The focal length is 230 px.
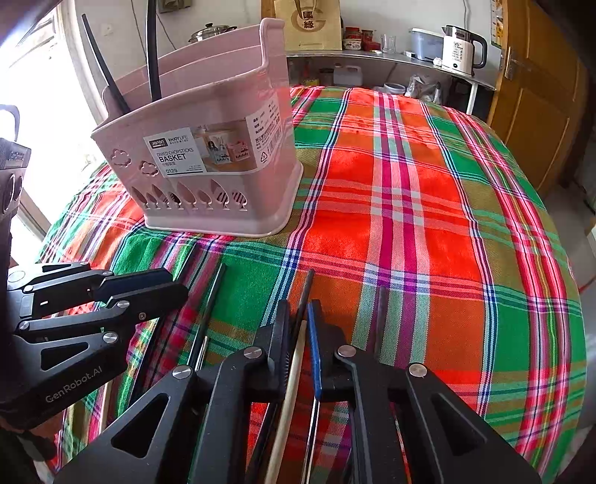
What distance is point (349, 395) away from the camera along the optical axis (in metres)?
0.064

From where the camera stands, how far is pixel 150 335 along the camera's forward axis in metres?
0.125

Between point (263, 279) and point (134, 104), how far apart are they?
0.181 metres

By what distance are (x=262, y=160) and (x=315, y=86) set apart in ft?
1.219

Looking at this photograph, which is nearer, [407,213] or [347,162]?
[407,213]

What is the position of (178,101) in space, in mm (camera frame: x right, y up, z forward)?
(-58, 73, 85)

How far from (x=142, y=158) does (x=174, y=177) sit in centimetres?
2.8

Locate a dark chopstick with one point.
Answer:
[306,290]

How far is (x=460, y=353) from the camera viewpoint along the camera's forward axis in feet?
0.316

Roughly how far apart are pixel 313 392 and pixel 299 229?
0.106 metres

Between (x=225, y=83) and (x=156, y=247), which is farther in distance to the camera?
(x=156, y=247)

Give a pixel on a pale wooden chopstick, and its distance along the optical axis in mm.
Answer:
[294,369], 106 mm

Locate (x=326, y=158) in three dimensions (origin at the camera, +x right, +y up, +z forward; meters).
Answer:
(0.029, 0.089, 0.210)

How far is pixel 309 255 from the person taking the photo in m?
0.147

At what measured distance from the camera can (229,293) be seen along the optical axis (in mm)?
139

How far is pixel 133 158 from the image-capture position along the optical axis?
0.121m

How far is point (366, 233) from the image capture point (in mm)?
151

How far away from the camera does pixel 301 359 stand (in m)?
0.110

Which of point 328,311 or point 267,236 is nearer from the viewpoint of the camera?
point 328,311

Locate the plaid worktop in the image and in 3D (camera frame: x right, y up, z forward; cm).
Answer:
(409, 209), at (8.8, 3.2, 16.2)
